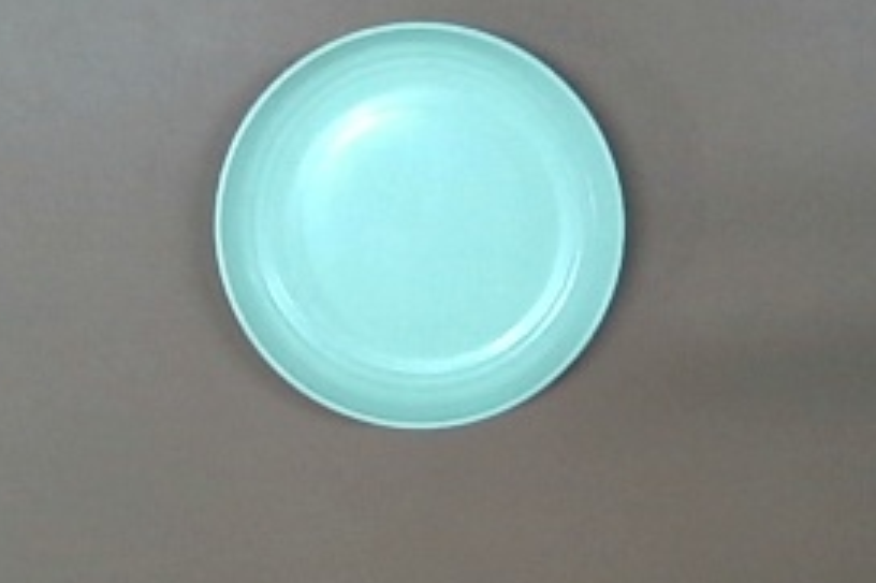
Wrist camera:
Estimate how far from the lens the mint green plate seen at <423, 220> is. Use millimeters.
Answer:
Around 628 millimeters.
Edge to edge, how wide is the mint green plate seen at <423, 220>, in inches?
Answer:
Around 7.8 inches.
